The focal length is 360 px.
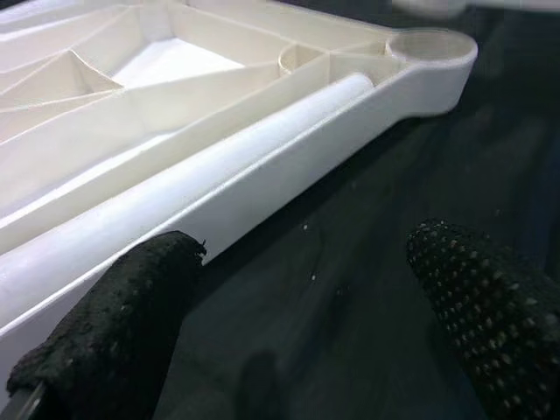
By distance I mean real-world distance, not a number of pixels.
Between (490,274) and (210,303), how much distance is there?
11.6 cm

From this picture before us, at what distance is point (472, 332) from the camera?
7.0cm

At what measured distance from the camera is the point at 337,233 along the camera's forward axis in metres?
0.173

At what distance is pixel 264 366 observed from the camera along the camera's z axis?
0.448ft

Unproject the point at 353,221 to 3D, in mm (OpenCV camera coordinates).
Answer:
(36, 7, 177)

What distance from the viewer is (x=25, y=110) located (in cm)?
18.7

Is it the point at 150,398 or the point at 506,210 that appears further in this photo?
the point at 506,210

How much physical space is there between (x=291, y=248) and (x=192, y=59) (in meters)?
0.206

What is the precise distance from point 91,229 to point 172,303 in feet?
0.207

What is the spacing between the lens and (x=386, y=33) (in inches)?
8.63

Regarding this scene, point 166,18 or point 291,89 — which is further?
point 166,18

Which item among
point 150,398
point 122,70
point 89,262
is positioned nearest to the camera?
point 150,398

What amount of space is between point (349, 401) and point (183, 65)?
0.271 metres

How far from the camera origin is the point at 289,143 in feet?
0.504

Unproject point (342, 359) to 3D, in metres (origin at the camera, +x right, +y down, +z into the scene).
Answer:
(0.024, 0.058, 0.136)

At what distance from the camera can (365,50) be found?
230mm

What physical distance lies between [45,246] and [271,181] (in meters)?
0.088

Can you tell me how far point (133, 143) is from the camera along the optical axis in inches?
8.41

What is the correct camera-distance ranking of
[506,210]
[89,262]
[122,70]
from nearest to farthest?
[89,262]
[506,210]
[122,70]

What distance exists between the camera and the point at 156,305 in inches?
2.71

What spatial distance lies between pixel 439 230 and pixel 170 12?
320 mm

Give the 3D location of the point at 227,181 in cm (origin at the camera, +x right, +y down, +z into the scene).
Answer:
(-2.1, -1.0, 14.0)

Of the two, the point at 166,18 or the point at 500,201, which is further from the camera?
the point at 166,18
